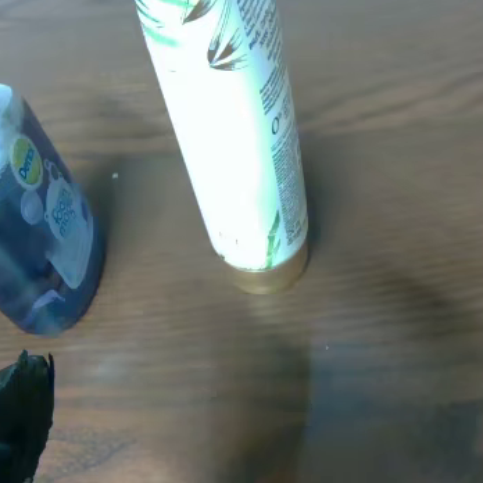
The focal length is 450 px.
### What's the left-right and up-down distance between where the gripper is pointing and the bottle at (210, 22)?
left 1.8 cm / up 7.2 cm

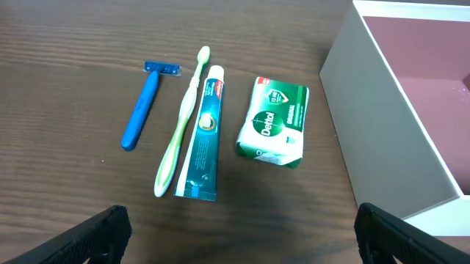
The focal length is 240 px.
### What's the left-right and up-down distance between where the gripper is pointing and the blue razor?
left 9.1 cm / up 1.8 cm

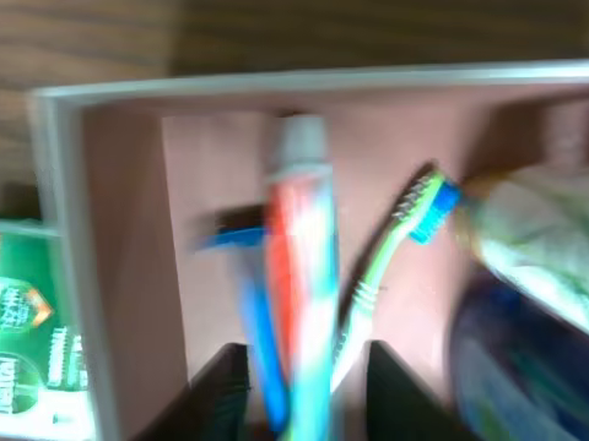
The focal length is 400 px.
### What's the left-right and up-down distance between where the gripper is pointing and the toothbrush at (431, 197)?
right 5.9 cm / up 0.5 cm

